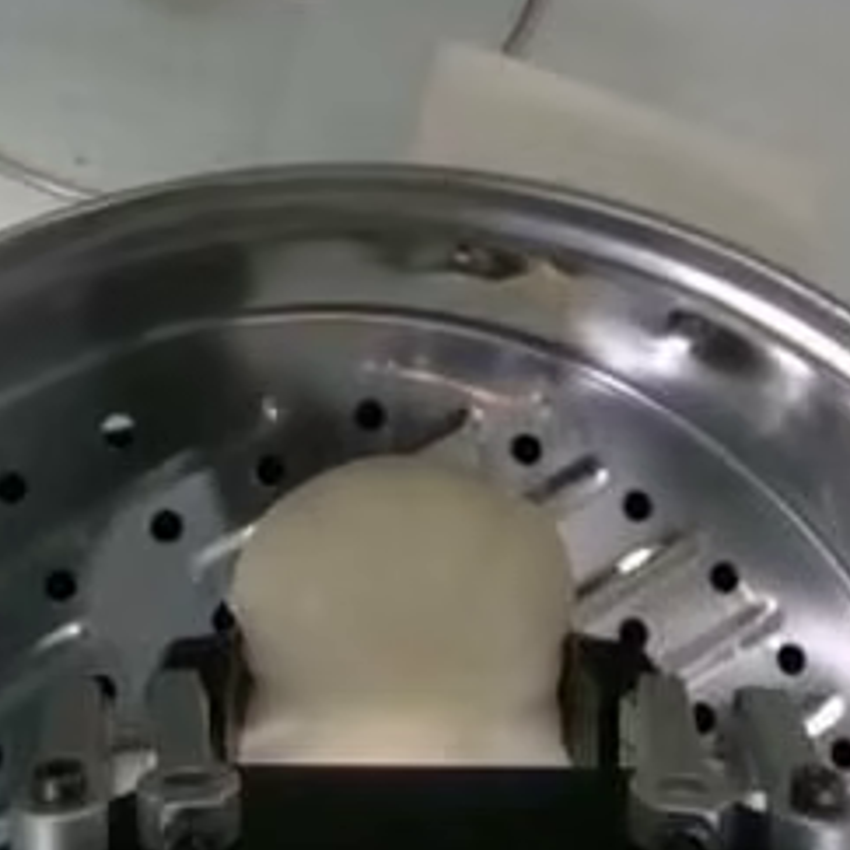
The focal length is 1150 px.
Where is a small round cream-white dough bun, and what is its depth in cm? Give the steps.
Pixel: (397, 620)
Edge pixels: (232, 608), (571, 608)
Span in the image = 571 − 232 = 339 px
Actual span ≈ 6.5 cm
Distance from the camera = focal length × actual span / span in the image = 1150 × 6.5 / 339 = 22.1 cm
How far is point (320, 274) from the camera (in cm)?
23.6
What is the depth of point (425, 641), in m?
0.210
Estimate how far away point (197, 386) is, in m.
0.240
